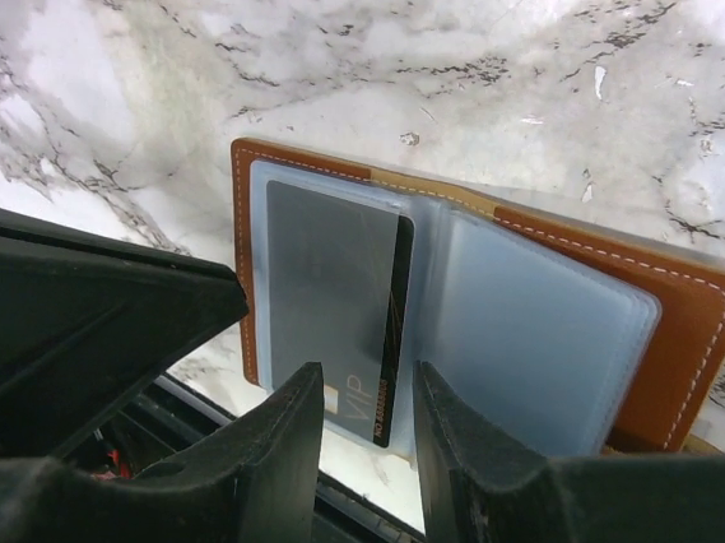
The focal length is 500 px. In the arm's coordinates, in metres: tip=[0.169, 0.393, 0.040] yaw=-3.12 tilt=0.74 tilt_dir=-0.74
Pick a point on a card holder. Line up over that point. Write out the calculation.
Card holder: pixel (705, 300)
Where the gripper would land: (389, 355)
Gap right in the picture ≈ 0.080 m
Gap up in the picture ≈ 0.032 m
Picture right, in the arm's axes = (cos(yaw), sin(yaw)) = (cos(-3.12), sin(-3.12)) = (-1.000, -0.022)
Picture up, in the arm's axes = (-sin(yaw), cos(yaw)) = (0.022, -1.000)
Move = gap right × picture right + gap up × picture up = 0.080 × (-1.000, -0.022) + 0.032 × (0.022, -1.000) = (-0.079, -0.034) m
Goal = tip + move = (0.169, 0.393) + (-0.079, -0.034) = (0.090, 0.359) m
Distance to move = √((-0.079)² + (-0.034)²) = 0.086 m
Lined up already (within 0.02 m)? 0.086 ≥ 0.02, so no
